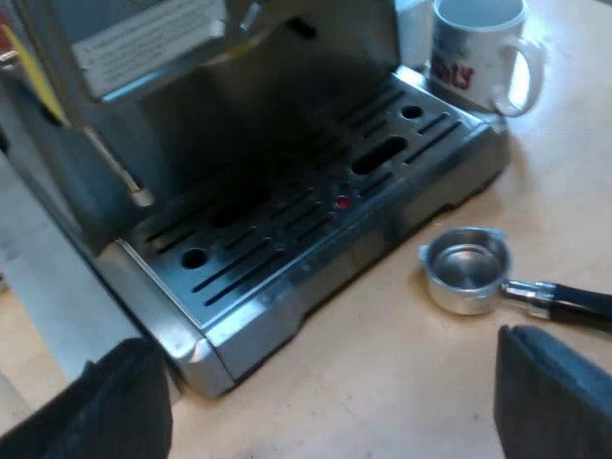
Out of the white mug at pixel x=478, y=48 and the metal holder at pixel x=468, y=270, which is closer in?

The metal holder

Out of point x=45, y=151 and point x=366, y=41, which is closer in?

Point x=45, y=151

Out of point x=201, y=51 and point x=210, y=92, which is closer in?

Point x=201, y=51

Out of point x=84, y=335 and point x=268, y=91, which is closer in?

Point x=84, y=335

depth of point x=377, y=322

44.2 cm

Please give distance of the metal holder at pixel x=468, y=270 from the white mug at pixel x=478, y=48.

20.4 cm

How far off is point x=84, y=335 from point x=210, y=92?

18.9 cm

